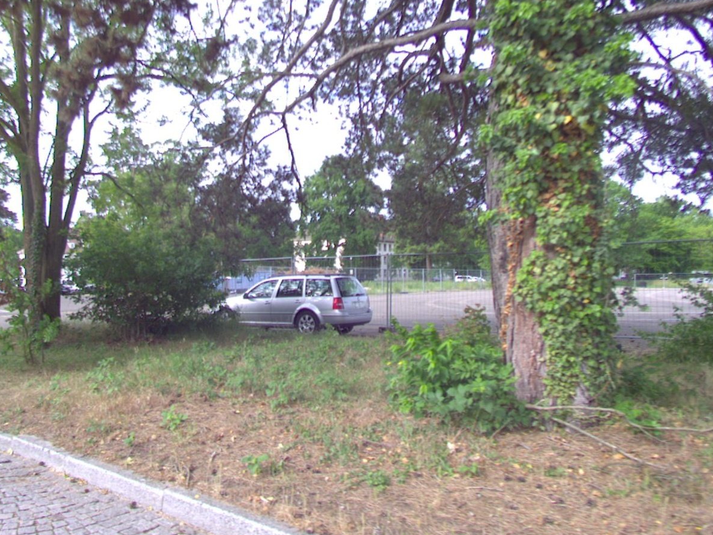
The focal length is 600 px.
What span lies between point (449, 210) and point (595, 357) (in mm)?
9871

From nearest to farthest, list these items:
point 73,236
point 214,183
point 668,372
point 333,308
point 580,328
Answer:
point 580,328 < point 668,372 < point 73,236 < point 214,183 < point 333,308

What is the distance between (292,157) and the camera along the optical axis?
11.4 m

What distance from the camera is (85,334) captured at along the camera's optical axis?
39.3 feet

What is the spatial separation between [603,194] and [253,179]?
7.75 meters

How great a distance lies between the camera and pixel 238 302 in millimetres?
14823

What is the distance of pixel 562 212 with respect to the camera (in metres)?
4.48

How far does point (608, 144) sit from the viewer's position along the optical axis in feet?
15.0

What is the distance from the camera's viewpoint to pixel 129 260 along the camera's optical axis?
10550 millimetres

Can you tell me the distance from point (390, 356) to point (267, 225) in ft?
17.0

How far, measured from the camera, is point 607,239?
4.53 m

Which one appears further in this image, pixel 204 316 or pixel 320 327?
pixel 320 327

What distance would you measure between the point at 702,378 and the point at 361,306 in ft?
30.5

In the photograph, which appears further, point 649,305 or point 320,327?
point 320,327

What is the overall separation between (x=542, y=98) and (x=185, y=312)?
405 inches

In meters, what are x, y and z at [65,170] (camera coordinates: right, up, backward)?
(-6.05, 1.96, -11.75)

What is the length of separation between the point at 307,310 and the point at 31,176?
6.60 meters

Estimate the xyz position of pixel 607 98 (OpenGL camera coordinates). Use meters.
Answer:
(1.62, 1.07, -4.18)

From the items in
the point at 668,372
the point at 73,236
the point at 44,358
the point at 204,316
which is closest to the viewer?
the point at 668,372

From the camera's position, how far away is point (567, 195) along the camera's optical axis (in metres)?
4.50

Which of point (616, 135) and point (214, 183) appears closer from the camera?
point (616, 135)

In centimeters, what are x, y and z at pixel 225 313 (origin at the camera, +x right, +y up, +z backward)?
(-306, -106, -1365)

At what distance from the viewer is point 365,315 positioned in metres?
14.1
